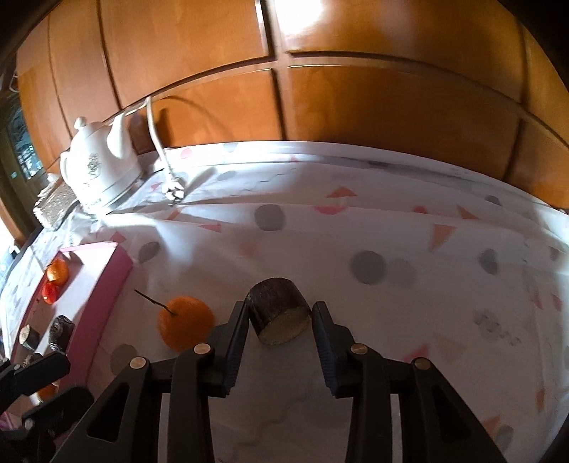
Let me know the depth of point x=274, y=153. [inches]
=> About 12.0 inches
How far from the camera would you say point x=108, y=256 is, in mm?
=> About 167 millimeters
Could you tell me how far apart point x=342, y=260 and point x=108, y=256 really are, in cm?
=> About 21.9 centimeters
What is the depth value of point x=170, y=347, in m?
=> About 0.137 meters
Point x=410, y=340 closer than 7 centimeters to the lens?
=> No
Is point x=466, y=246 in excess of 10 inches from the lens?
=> No
